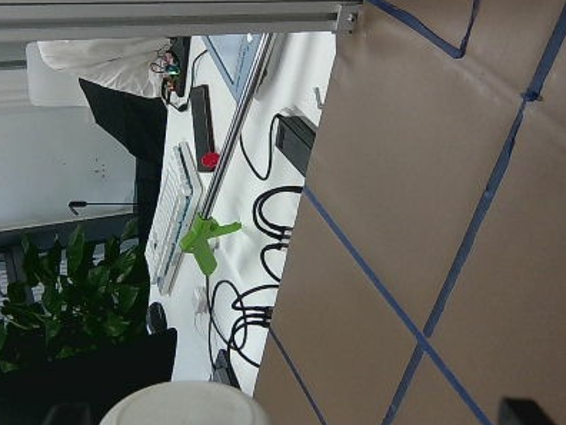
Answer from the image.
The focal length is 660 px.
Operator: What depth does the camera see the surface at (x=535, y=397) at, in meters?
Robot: I'd estimate 0.508 meters.
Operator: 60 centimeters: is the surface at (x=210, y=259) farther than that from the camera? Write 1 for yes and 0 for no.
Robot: 1
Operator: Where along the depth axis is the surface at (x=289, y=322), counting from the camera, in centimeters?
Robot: The depth is 86.5 centimeters.
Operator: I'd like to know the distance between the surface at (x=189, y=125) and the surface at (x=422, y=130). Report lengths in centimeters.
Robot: 80.2 centimeters
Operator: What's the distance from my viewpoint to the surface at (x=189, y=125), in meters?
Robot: It's roughly 1.308 meters from the lens.
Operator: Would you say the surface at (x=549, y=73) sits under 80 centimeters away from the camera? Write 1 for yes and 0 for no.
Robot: 1
